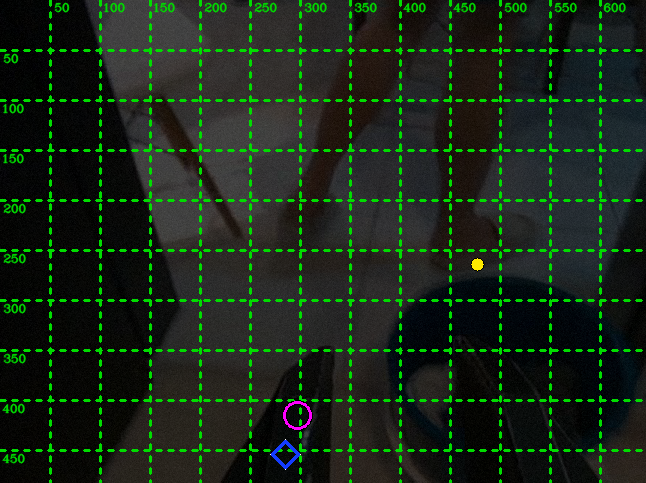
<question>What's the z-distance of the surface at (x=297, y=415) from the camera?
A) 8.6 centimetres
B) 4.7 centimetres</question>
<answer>A</answer>
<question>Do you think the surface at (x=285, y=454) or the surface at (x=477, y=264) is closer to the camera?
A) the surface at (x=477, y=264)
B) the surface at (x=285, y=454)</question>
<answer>B</answer>
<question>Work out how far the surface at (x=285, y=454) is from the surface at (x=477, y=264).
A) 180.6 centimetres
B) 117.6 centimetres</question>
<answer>B</answer>
